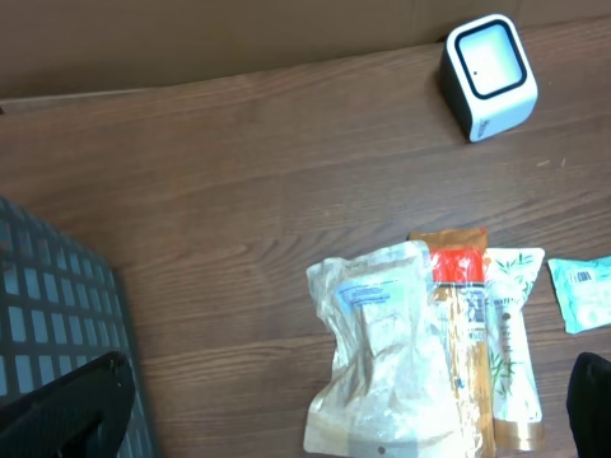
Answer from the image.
the point at <463, 84> vs the point at <573, 407> nearer camera	The point at <573, 407>
the point at <354, 396> z distance from camera	42.7 cm
camera-to-point at <236, 188> distance	56.2 cm
